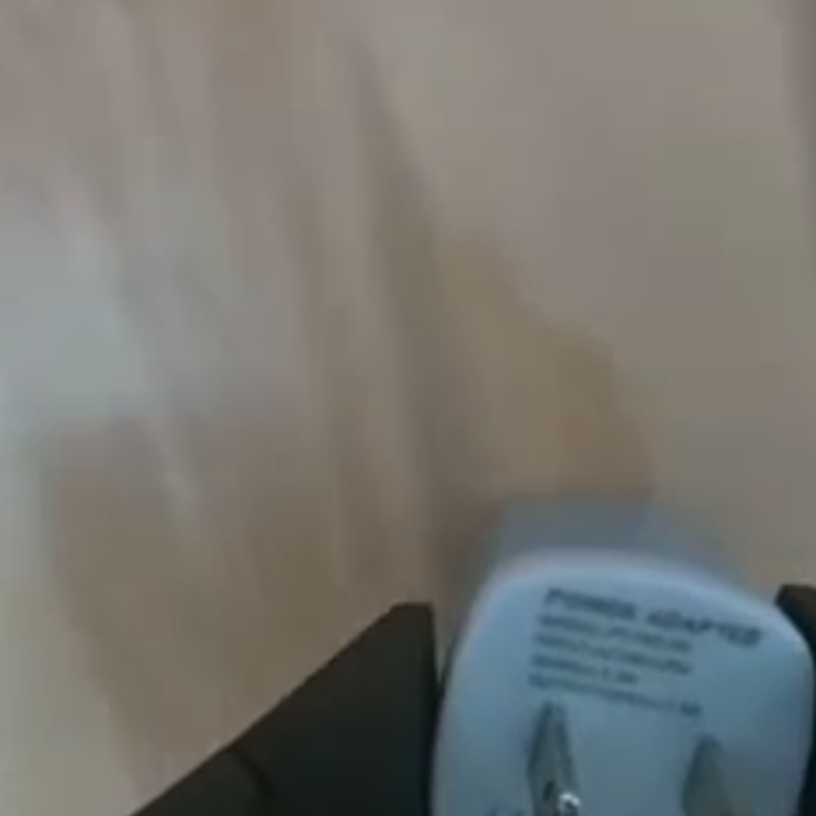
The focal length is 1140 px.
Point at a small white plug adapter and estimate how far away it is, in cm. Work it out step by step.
Pixel: (625, 754)
Edges: (445, 686), (807, 752)
Apparent span = √((807 − 445)² + (752 − 686)²) = 368 px
Real span ≈ 3.0 cm
Depth = focal length × real span ÷ apparent span = 1140 × 3.0 ÷ 368 = 9.3 cm
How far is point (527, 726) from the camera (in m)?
0.09
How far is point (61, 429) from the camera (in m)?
0.12
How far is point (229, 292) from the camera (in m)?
0.12
